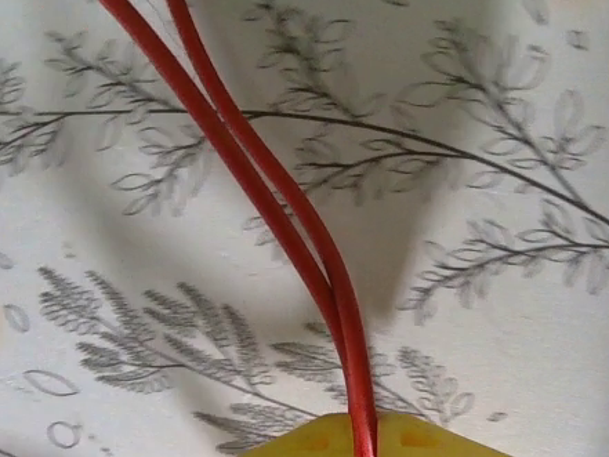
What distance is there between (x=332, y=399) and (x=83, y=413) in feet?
0.170

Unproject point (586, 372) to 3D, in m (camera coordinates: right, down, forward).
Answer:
(0.051, 0.026, 0.092)

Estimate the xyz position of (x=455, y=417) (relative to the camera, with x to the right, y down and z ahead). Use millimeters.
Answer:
(28, 35, 98)

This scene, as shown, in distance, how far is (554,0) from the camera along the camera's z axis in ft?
0.281

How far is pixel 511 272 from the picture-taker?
93mm

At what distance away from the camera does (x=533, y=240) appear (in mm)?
91

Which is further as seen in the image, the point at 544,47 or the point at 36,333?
the point at 36,333

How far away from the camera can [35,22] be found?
105 millimetres

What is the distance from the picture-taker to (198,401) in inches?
4.26

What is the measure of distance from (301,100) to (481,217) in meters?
0.038

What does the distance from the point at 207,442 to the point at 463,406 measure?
0.051 meters

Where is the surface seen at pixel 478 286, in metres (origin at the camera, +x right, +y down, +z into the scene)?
(0.031, 0.010, 0.094)

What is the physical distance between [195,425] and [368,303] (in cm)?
4.3

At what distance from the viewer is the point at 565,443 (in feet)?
0.309

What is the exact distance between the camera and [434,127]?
0.303ft

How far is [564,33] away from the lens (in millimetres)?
86

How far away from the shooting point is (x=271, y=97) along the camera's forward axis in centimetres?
9.8

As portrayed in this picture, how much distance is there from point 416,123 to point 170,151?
0.045m
